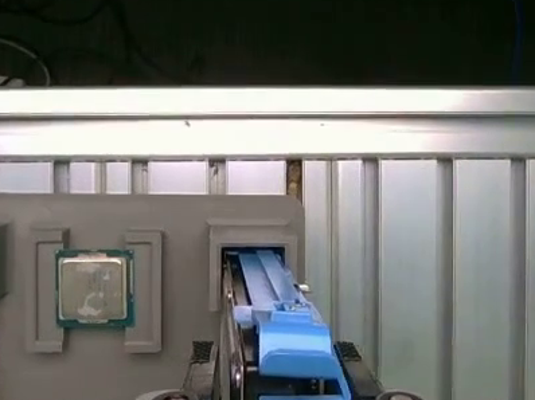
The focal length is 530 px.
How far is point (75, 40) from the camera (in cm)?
109.4
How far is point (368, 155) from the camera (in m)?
0.278
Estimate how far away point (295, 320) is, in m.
0.139
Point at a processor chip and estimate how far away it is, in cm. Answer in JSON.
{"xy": [94, 278], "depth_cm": 25.2}
